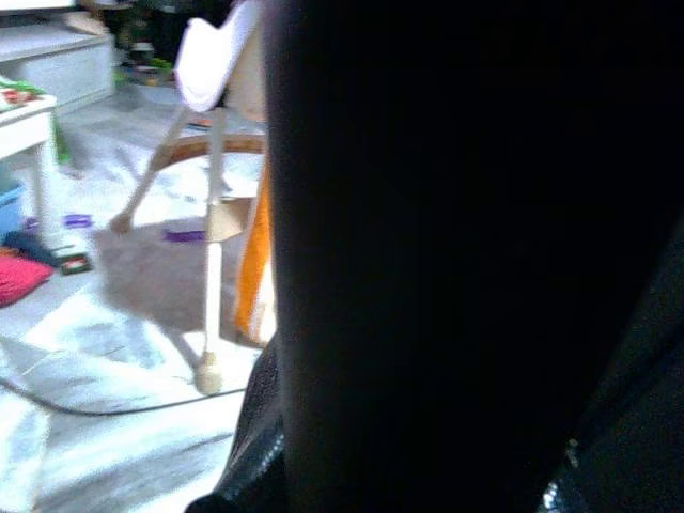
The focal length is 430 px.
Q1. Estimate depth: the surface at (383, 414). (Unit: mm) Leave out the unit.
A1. 66

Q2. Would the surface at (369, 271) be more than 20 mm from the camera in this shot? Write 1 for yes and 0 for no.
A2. 1

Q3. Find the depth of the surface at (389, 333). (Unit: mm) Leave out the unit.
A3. 62

